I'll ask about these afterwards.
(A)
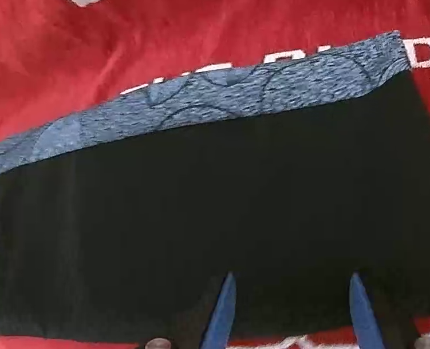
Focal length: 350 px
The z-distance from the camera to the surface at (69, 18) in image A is 24 cm.
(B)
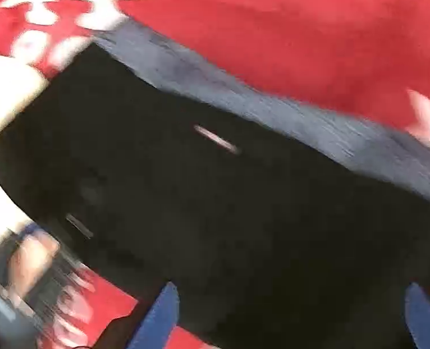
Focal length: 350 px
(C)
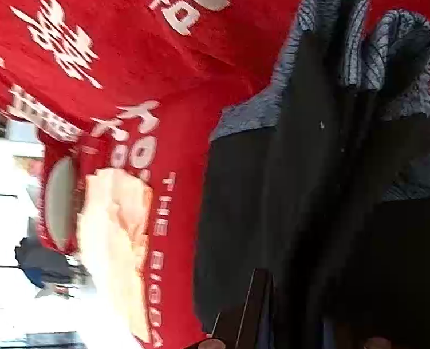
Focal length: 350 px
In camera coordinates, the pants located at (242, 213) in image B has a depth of 23 cm.
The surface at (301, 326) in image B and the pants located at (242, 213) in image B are 8 cm apart.
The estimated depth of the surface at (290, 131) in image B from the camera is 22 cm.
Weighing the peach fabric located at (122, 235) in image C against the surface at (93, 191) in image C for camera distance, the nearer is the peach fabric located at (122, 235) in image C.
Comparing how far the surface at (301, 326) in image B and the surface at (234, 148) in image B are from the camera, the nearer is the surface at (301, 326) in image B.
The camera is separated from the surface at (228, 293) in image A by 11 cm.
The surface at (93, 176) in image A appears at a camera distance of 24 cm.
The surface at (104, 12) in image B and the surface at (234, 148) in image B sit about 27 cm from each other.
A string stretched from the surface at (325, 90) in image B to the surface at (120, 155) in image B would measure 17 cm.
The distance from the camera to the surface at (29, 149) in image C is 332 cm.
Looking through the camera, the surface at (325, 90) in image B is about 25 cm away.
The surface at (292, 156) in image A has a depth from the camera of 18 cm.
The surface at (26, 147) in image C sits 328 cm from the camera.
